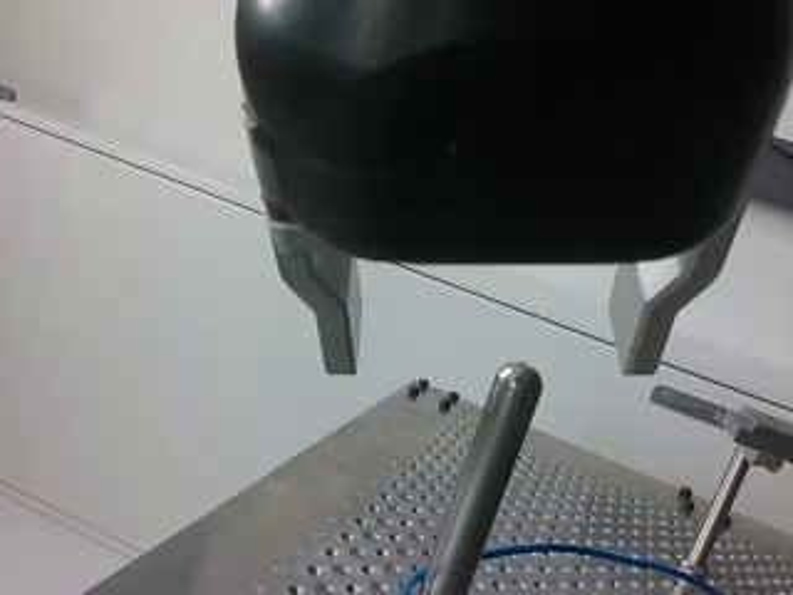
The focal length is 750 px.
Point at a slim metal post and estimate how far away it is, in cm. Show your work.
Location: (516, 390)
Endpoints: (462, 474), (504, 490)
Size in the image = √((504 − 462)² + (490 − 474)²) = 45 px
True size ≈ 1.1 cm
Depth = focal length × true size ÷ size in the image = 750 × 1.1 ÷ 45 = 18.3 cm
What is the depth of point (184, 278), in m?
1.285
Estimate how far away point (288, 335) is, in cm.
124.2
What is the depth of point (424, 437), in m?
0.560
